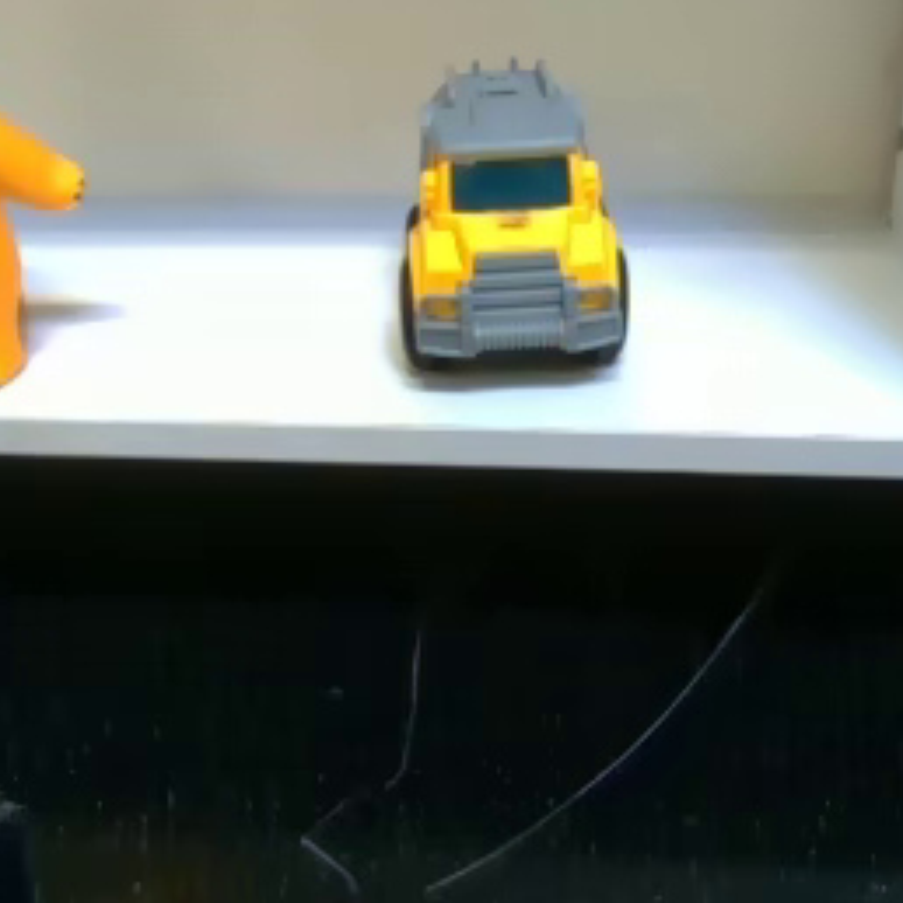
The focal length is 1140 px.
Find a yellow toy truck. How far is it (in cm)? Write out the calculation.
Location: (512, 274)
Endpoints: (412, 216), (608, 212)
Size in the image = √((608 - 412)² + (216 - 212)²) = 196 px
Real size ≈ 5.3 cm
Distance from the camera = focal length · real size / size in the image = 1140 · 5.3 / 196 = 30.8 cm
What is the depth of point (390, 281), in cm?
39.0
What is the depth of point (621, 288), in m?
0.307
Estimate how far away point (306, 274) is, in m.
0.400
